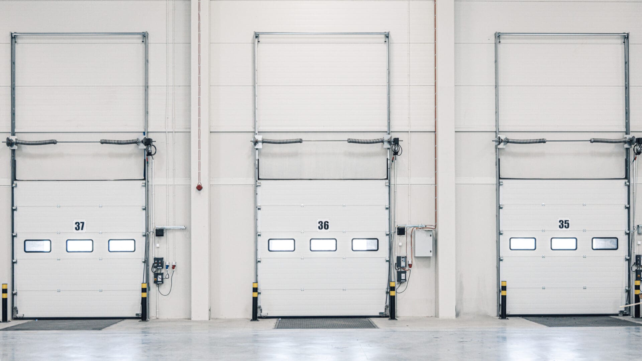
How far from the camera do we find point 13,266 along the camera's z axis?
12.2 meters

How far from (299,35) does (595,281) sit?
8.84 m

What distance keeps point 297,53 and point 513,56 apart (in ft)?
16.4

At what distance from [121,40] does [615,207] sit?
39.3 feet

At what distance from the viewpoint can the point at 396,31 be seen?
41.0 ft

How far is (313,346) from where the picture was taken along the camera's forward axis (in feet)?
29.7

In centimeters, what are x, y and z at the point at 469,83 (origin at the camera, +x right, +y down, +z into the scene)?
(342, -224, 1250)

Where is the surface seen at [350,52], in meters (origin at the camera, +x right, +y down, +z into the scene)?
(0.67, -2.96, 12.50)

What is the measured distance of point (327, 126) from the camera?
12422 millimetres

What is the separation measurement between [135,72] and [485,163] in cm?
827

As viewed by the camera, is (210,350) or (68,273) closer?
(210,350)

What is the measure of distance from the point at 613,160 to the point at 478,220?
3444 millimetres

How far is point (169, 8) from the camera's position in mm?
12438

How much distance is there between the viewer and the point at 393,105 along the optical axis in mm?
12469

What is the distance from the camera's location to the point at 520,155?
493 inches

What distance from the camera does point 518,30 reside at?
1258cm

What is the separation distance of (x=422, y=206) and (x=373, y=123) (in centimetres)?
219

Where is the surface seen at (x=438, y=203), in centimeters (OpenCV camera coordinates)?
(262, 52, 1212)

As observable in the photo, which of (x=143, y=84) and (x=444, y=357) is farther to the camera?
(x=143, y=84)

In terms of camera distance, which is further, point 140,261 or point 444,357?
point 140,261

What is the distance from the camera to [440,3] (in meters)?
12.2
